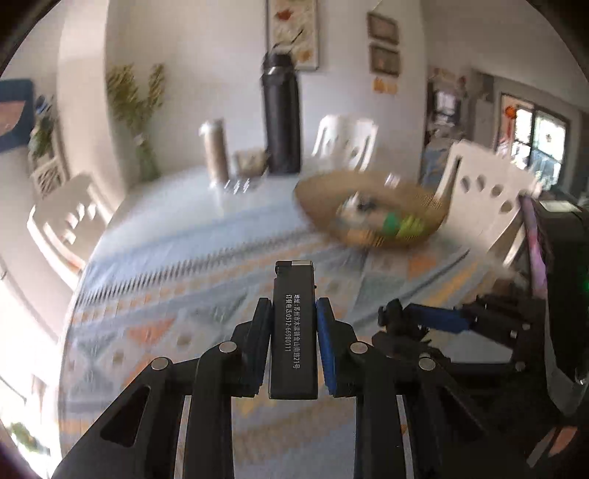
larger camera distance the point at (x=242, y=286) or the point at (x=348, y=406): point at (x=242, y=286)
sensor-to-point at (x=279, y=297) distance (cm): 12
camera range to the point at (x=419, y=319) (cm): 15
